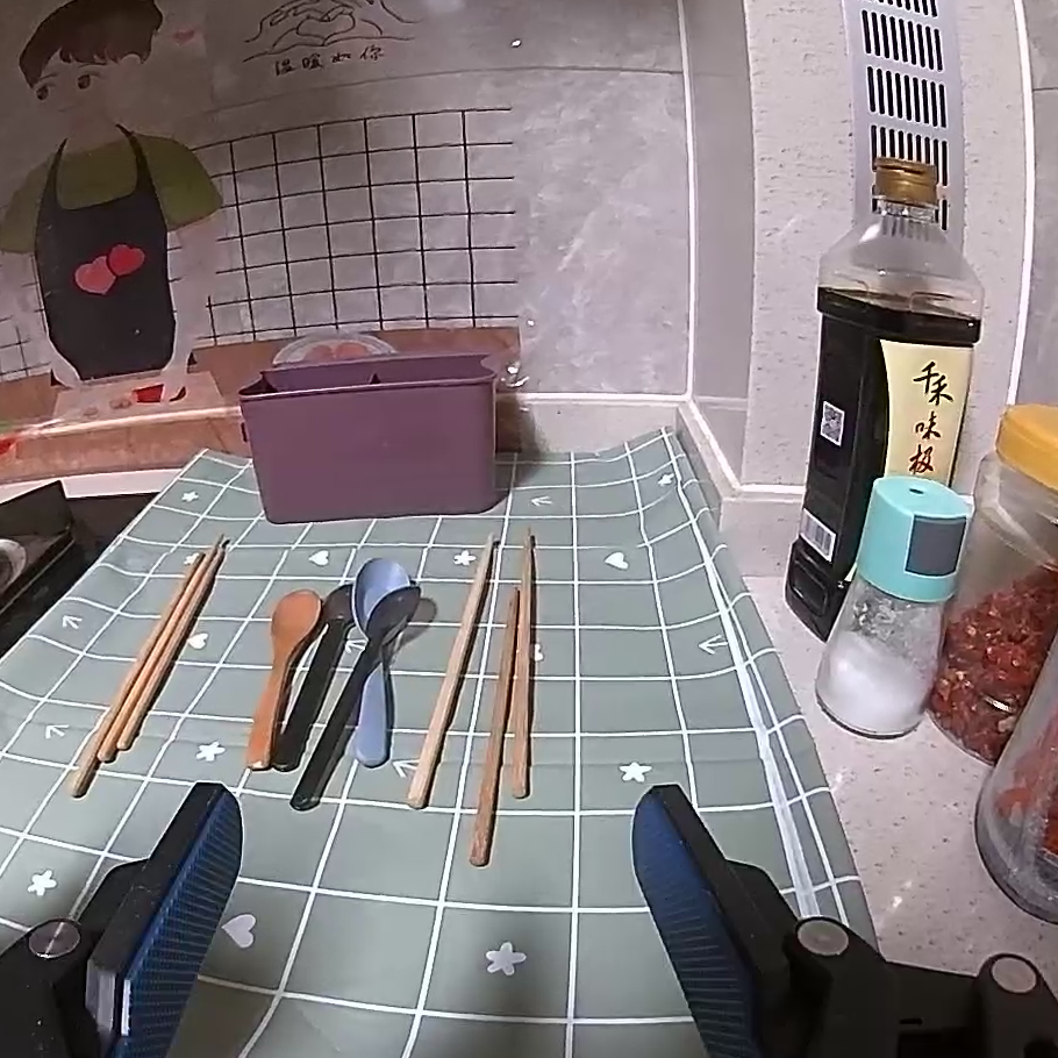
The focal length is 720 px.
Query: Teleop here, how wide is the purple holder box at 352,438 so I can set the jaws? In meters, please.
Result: About 0.182m.
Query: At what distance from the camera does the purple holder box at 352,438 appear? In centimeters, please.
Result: About 50.8cm.
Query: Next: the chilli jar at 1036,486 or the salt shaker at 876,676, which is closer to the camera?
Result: The chilli jar.
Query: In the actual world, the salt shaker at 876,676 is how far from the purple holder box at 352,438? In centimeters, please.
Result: About 37.8cm.
